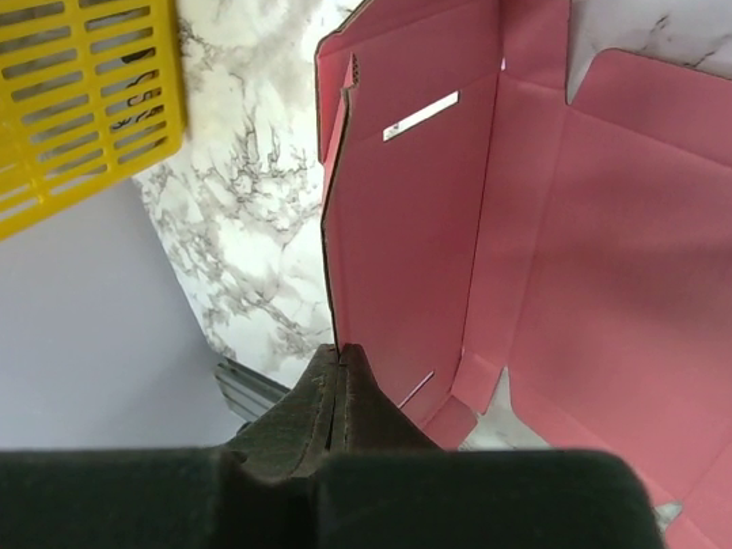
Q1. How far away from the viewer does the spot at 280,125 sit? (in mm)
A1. 303mm

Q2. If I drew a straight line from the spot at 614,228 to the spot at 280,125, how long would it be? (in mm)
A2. 200mm

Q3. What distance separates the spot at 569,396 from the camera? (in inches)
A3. 8.2in

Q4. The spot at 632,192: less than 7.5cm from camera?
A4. nope

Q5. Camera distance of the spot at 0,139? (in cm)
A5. 31.0cm

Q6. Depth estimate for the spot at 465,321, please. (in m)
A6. 0.232m

